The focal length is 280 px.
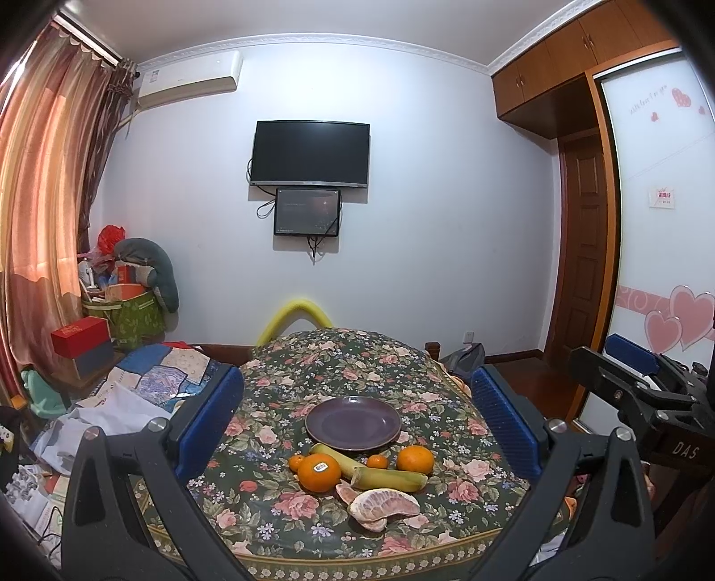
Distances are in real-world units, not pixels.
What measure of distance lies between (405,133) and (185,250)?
170.3 cm

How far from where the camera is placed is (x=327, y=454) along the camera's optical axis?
405mm

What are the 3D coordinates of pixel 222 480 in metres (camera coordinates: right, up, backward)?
(-0.210, -0.297, -0.309)

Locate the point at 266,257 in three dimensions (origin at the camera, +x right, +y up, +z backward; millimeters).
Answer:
(-588, 195, -1683)

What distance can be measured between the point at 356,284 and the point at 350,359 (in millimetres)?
986

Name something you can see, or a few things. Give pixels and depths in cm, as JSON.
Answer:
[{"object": "floral cushion", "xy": [352, 357], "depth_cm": 85.9}, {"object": "empty purple plate", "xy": [352, 423], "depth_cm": 53.4}, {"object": "TV", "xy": [310, 151], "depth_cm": 153.6}, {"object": "green bag", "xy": [130, 312], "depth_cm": 119.4}, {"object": "peeled pomelo segment", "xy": [384, 505], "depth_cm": 28.6}, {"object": "small mandarin", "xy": [378, 461], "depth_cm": 38.9}]

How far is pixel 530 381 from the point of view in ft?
5.80

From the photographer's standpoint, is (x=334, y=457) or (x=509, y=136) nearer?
(x=334, y=457)

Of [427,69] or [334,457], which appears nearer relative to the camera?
[334,457]

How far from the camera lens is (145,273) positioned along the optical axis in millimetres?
1366

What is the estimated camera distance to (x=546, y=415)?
1318 millimetres

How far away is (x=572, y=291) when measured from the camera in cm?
178.3

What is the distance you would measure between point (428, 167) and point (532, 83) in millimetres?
1063

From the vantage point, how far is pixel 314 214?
160.2 cm

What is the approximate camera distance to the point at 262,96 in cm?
147.0

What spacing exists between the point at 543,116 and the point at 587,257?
1.15m

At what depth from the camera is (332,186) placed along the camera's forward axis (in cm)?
160.8

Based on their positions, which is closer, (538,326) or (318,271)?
(318,271)
